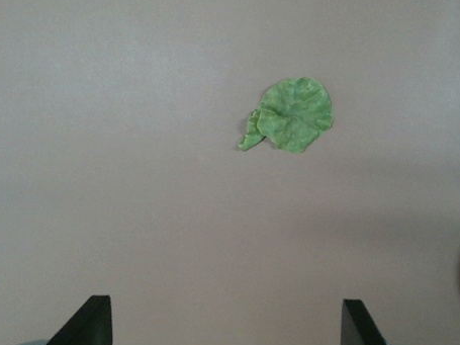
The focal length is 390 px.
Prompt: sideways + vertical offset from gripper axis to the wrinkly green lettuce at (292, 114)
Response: Right by 7.0 cm, then up by 10.7 cm.

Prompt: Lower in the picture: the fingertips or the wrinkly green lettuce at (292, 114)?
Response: The fingertips.

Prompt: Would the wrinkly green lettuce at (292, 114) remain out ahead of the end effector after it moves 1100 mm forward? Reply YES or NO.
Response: NO.

